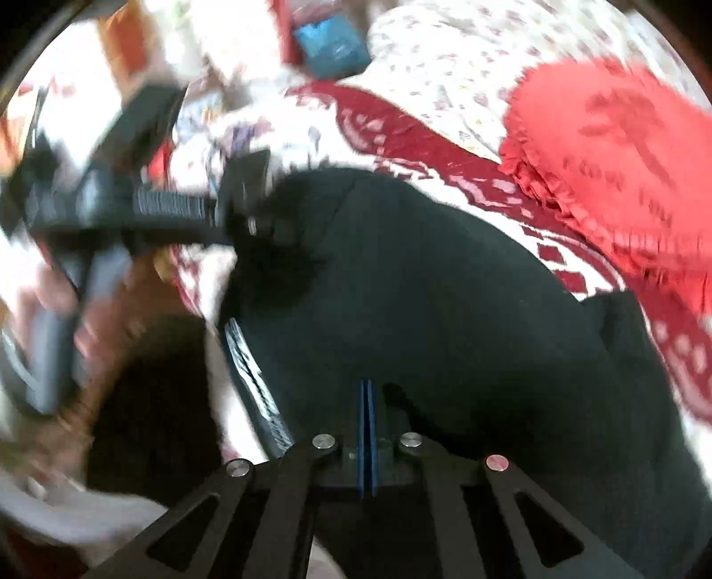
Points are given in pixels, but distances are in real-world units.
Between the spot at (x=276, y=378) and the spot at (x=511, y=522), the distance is 13.5 cm.
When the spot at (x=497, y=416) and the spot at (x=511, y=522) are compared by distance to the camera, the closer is the spot at (x=511, y=522).
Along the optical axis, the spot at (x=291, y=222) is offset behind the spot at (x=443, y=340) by 6.1 cm.
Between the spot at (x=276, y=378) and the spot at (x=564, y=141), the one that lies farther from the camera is the spot at (x=564, y=141).
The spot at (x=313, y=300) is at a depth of 15.3 cm.
